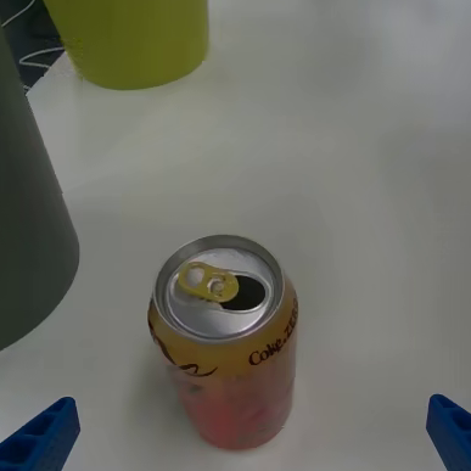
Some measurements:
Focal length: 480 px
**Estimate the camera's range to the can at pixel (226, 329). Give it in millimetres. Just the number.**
187

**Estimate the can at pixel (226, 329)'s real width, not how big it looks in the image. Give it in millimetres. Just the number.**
59

